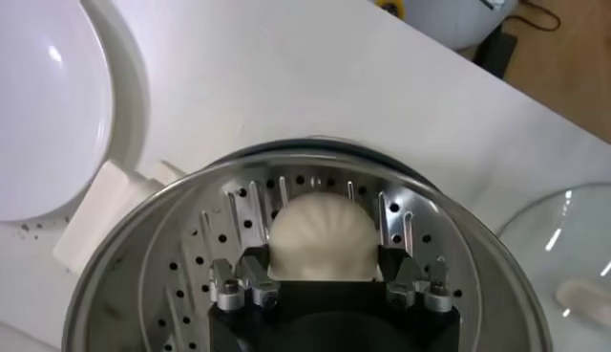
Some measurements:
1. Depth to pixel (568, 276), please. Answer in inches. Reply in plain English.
Roughly 15.3 inches.
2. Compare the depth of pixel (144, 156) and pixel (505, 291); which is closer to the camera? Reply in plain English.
Looks like pixel (505, 291).
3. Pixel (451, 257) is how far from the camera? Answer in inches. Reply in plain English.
Close to 9.6 inches.
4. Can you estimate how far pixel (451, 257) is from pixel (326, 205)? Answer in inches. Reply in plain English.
Close to 4.2 inches.
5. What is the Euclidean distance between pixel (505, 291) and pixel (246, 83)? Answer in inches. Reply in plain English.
Looks like 12.4 inches.
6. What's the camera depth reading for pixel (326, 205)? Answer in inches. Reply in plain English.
About 9.2 inches from the camera.
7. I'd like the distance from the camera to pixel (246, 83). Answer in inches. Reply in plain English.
I'd say 14.4 inches.
